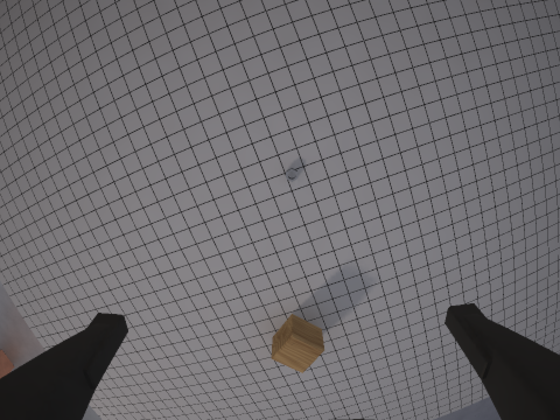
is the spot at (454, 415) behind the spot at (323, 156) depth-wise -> Yes.
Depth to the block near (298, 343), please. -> Roughly 0.310 metres.
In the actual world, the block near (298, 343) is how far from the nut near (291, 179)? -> Roughly 0.148 metres.
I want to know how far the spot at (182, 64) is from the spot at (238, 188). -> Roughly 0.115 metres.
